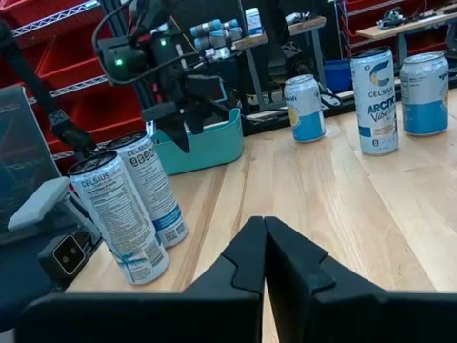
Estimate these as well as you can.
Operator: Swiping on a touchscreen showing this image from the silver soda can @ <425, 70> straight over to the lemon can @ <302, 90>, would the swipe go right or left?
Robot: left
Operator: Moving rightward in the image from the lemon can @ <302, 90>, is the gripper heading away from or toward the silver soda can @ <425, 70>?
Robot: toward
